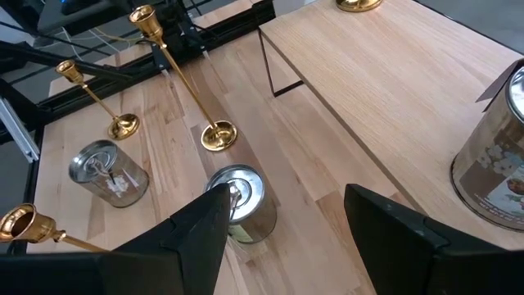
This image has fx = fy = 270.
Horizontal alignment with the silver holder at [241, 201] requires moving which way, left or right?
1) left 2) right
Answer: 1
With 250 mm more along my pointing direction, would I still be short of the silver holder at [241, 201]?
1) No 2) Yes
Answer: 1
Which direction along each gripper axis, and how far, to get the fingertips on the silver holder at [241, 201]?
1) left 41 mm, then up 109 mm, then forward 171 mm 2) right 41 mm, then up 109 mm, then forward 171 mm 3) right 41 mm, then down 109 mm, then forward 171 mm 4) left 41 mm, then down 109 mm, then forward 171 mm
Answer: 4
